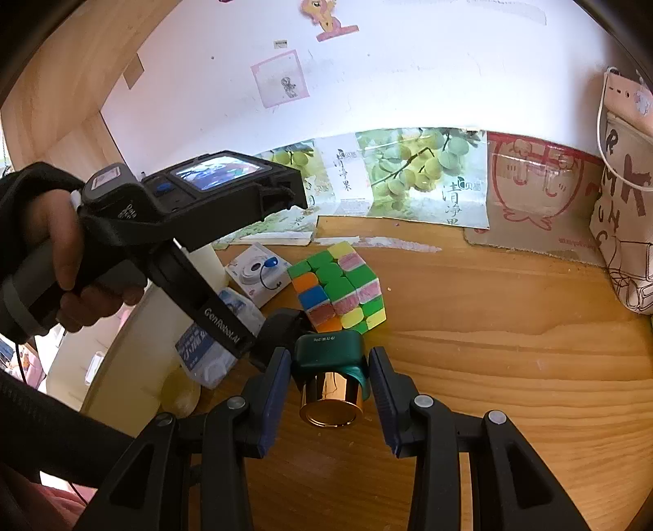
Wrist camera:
| farther from lens, the spot at pixel [274, 201] or the green gold-capped bottle seen at [332, 374] | the spot at pixel [274, 201] |
| Euclidean the spot at pixel [483, 408]–the spot at pixel [274, 201] | 18.6 cm |
| distance the spot at pixel [156, 119] to the green gold-capped bottle seen at [332, 374] | 55.6 cm |
| farther target (the spot at pixel [396, 77], the spot at pixel [180, 258]) | the spot at pixel [396, 77] |
